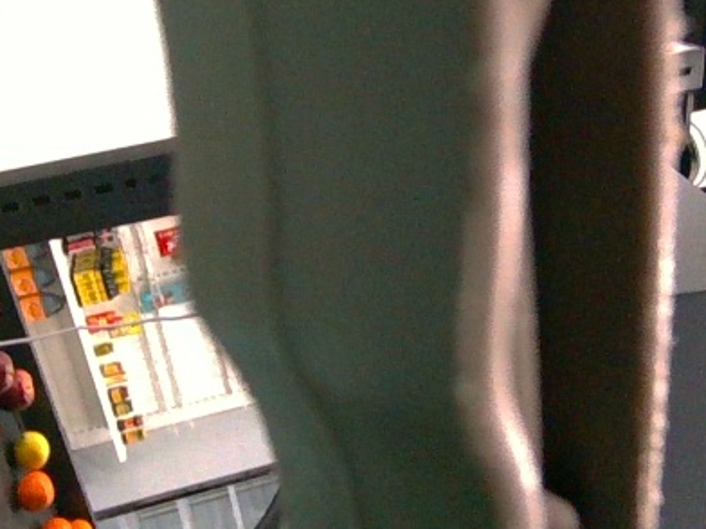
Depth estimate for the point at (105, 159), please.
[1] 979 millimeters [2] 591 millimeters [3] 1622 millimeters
[2] 591 millimeters

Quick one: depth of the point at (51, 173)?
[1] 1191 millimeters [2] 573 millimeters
[2] 573 millimeters

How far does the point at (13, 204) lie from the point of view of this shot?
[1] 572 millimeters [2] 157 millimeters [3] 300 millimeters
[1] 572 millimeters

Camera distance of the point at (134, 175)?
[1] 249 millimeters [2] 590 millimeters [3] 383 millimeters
[2] 590 millimeters

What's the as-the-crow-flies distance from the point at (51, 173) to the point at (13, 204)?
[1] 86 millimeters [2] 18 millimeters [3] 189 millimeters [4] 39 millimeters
[4] 39 millimeters

